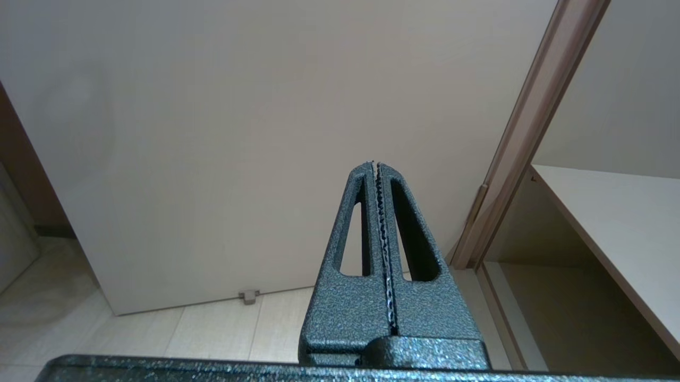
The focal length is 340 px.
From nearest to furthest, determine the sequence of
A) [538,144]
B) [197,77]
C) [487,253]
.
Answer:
[197,77] → [538,144] → [487,253]

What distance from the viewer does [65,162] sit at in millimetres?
550

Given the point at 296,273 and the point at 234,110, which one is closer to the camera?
the point at 234,110

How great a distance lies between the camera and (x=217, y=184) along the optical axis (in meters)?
0.659

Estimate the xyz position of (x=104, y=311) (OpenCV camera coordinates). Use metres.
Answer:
(-0.573, 0.287, 0.808)

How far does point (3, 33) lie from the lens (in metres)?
0.429

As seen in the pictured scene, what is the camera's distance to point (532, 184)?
2.606 ft

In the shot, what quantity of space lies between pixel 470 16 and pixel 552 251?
700 mm

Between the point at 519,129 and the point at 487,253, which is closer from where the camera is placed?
the point at 519,129

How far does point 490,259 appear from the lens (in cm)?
97.9

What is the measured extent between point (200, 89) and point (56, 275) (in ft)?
2.397

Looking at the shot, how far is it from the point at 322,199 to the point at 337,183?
0.169 ft

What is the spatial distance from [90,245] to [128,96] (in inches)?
12.64

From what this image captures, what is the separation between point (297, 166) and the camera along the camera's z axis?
2.224 feet

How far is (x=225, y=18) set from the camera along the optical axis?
501 millimetres

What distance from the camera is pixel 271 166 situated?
26.16 inches

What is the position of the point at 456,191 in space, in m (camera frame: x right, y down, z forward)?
(0.274, -0.003, 0.821)

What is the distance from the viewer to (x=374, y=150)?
2.288 ft

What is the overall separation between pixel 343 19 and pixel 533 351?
0.828m

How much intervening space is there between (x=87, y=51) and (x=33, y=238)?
73.3 cm

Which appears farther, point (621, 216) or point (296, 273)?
point (296, 273)

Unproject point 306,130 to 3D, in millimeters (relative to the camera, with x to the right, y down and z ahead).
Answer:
(-67, -117, 637)

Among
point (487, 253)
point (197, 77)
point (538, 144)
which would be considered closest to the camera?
point (197, 77)
